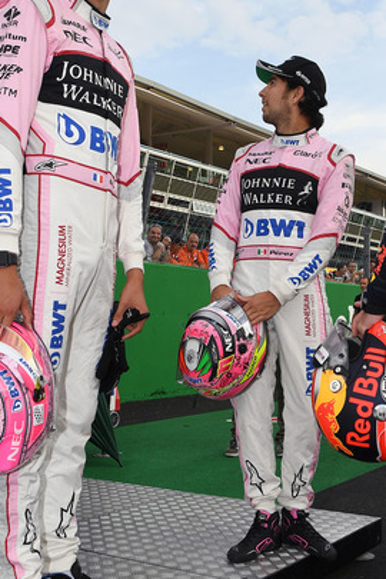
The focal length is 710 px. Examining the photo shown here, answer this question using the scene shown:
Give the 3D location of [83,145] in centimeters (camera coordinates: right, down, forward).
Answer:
(-31, -42, 210)

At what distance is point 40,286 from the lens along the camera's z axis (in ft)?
6.62

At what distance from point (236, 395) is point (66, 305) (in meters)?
1.04

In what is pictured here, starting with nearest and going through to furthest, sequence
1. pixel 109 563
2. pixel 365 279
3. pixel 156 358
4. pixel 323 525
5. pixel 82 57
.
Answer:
pixel 82 57 < pixel 109 563 < pixel 323 525 < pixel 156 358 < pixel 365 279

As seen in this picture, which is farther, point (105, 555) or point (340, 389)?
point (105, 555)

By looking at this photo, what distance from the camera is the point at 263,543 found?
266 centimetres

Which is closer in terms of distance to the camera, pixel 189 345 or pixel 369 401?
pixel 369 401

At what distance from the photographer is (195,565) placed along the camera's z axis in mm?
2533

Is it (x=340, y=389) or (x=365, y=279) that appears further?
(x=365, y=279)

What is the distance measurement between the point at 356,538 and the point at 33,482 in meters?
1.53

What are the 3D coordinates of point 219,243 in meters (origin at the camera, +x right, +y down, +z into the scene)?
(0.12, -0.20, 3.10)

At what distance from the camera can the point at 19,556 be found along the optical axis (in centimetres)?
190

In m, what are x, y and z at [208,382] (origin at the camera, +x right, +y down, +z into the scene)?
(0.06, 0.34, 2.61)

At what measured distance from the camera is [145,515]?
3149 mm

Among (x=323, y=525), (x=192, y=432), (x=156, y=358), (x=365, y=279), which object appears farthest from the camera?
(x=365, y=279)

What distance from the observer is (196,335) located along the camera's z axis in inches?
104

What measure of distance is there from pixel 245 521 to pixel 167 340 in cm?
481

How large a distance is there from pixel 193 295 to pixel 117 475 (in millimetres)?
3931

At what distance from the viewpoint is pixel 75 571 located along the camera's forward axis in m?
2.22

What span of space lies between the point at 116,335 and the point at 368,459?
0.88 m

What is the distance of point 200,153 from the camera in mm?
34595

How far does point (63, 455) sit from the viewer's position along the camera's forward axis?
2126mm

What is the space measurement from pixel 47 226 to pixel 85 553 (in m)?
1.30
